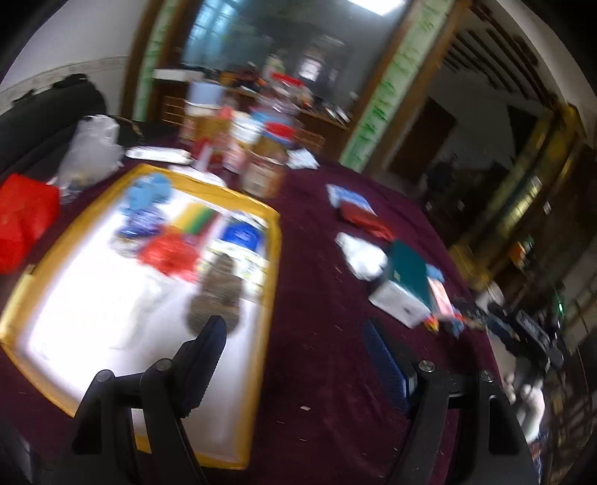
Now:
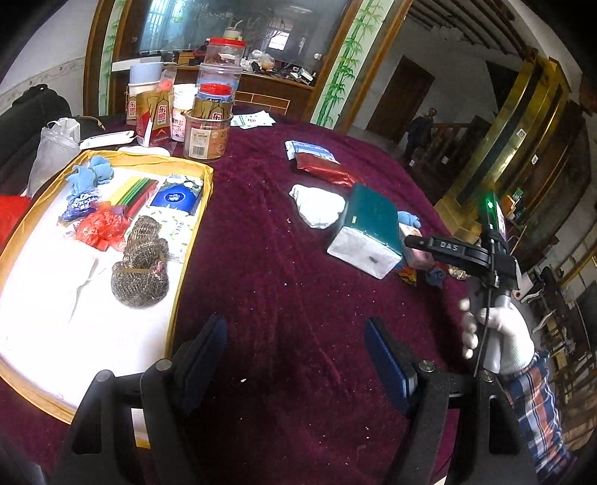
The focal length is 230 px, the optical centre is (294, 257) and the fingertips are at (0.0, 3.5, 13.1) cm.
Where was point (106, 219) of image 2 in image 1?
[177, 246]
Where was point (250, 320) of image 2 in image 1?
[311, 356]
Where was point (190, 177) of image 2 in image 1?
[255, 217]
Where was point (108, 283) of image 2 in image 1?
[179, 314]
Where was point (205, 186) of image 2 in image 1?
[272, 229]
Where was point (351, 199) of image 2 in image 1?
[391, 255]
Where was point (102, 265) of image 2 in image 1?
[172, 294]
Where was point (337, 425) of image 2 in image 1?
[375, 445]
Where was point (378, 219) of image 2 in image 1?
[412, 274]
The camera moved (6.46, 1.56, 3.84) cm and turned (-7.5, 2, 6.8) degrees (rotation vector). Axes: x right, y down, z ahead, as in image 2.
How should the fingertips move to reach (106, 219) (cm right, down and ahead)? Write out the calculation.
Same point in image 1: (177, 246)
Lens distortion: too large to triangulate
Depth ≈ 18.0 cm
Right of the camera ≈ -20.0 cm
Down from the camera ≈ -4.0 cm
From the fingertips = (right, down, depth) - fingertips = (-20.0, -4.0, 18.0) - (0.0, 3.5, 13.1) = (-20.0, -7.5, 4.9) cm
Would closing now pinch that exact spot? no
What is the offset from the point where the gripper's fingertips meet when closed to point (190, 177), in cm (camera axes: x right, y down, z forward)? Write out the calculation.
Same point in image 1: (255, 217)
Lens distortion: too large to triangulate
Depth ≈ 27.6 cm
Right of the camera ≈ -14.3 cm
Down from the camera ≈ -10.9 cm
From the fingertips = (right, down, depth) - fingertips = (-14.3, -10.9, 27.6) - (0.0, 3.5, 13.1) = (-14.3, -14.4, 14.5) cm
Would closing now pinch that exact spot? no
